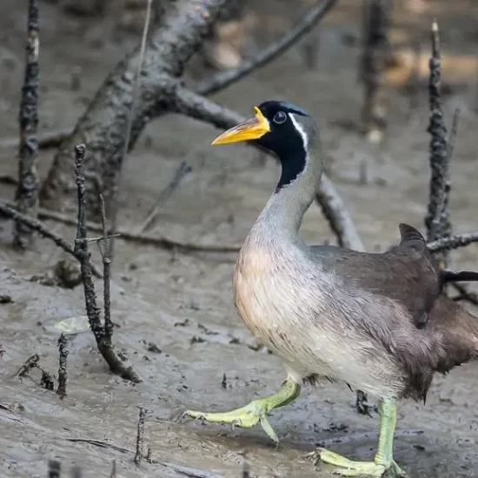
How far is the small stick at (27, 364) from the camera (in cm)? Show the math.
Opposite edges: (15, 376), (38, 355)
Real span ~ 13.6 cm
Apparent span = sqrt((38 - 15)**2 + (376 - 355)**2) = 31 px
Focal length ~ 2100 px
Distance from the camera = focal length * real span / apparent span = 2100 * 13.6 / 31 = 921.3 cm
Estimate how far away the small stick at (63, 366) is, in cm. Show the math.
Opposite edges: (63, 333), (61, 398)
Real span ~ 27.8 cm
Apparent span = sqrt((63 - 61)**2 + (398 - 333)**2) = 65 px
Distance from the camera = focal length * real span / apparent span = 2100 * 27.8 / 65 = 898.2 cm
